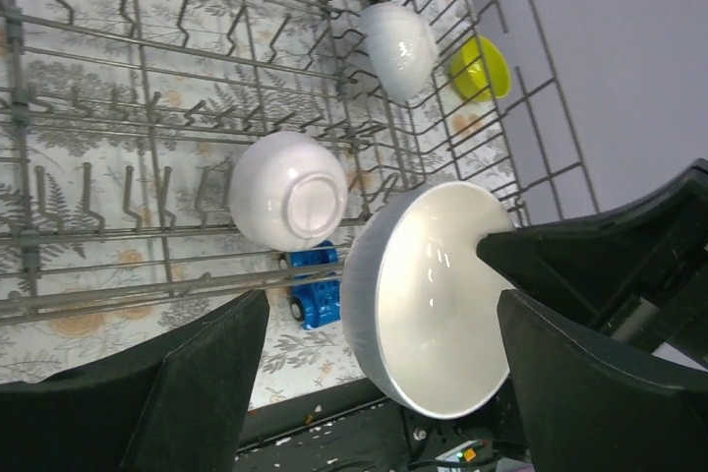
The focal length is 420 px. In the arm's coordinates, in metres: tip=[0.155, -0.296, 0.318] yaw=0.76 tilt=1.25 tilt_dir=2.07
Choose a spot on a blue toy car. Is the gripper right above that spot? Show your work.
Blue toy car: pixel (315, 297)
Spot straight below the gripper: (185, 337)
Gap right in the picture ≈ 0.111 m
Gap up in the picture ≈ 0.043 m
Picture right, in the arm's axes = (cos(yaw), sin(yaw)) = (cos(0.76), sin(0.76)) = (0.725, 0.689)
Picture up, in the arm's axes = (-sin(yaw), cos(yaw)) = (-0.689, 0.725)
Move = gap right · picture right + gap up · picture up = 0.111 · (0.725, 0.689) + 0.043 · (-0.689, 0.725) = (0.051, 0.108) m
New position = tip + move = (0.155, -0.296) + (0.051, 0.108) = (0.206, -0.188) m
Distance to move = √(0.051² + 0.108²) = 0.119 m
Lined up (within 0.02 m)? 0.119 ≥ 0.02, so no
